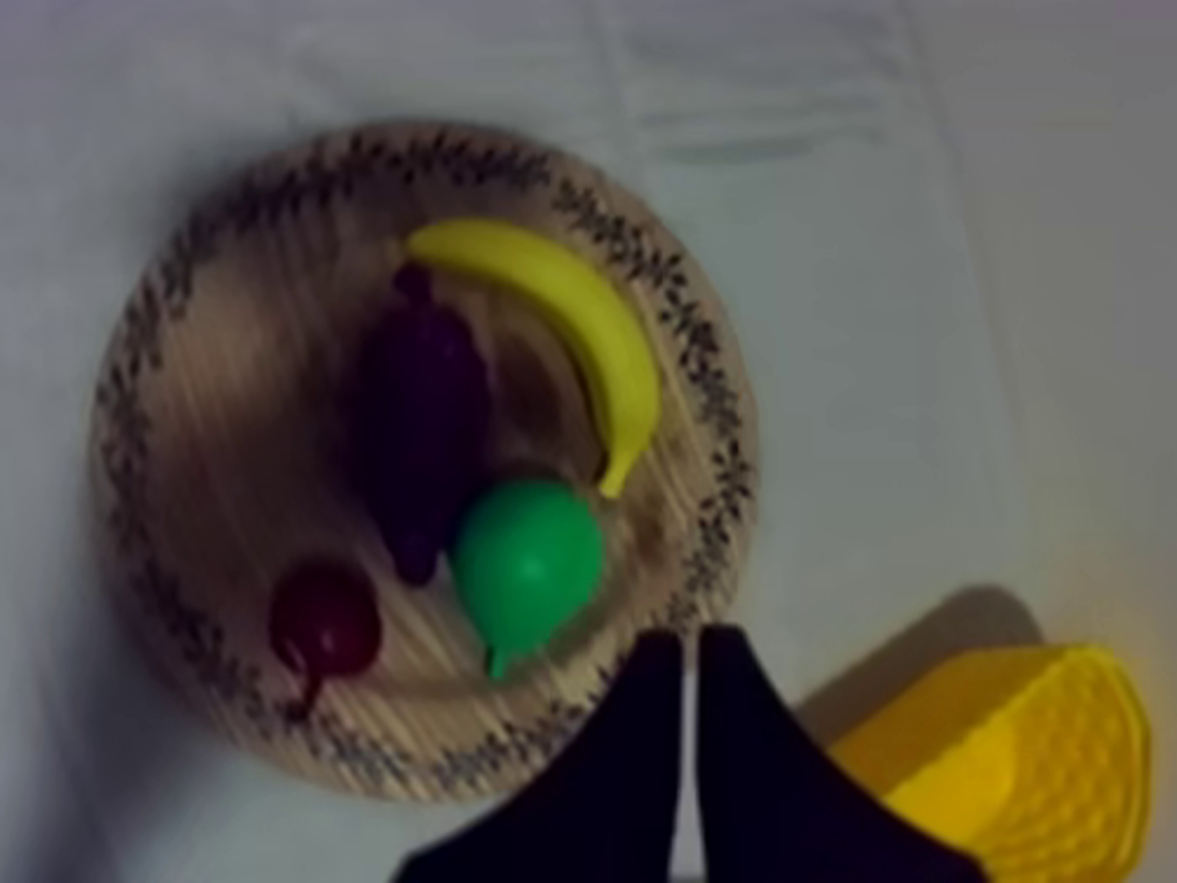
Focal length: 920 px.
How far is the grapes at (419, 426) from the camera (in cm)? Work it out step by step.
Actual span ≈ 11.1 cm
Endpoints: (407, 580), (430, 297)
Apparent span = √((430 - 407)² + (580 - 297)²) = 284 px
Depth = focal length × actual span / apparent span = 920 × 11.1 / 284 = 36.0 cm
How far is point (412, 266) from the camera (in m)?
0.37
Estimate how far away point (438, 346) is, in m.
0.33
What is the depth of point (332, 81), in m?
0.36
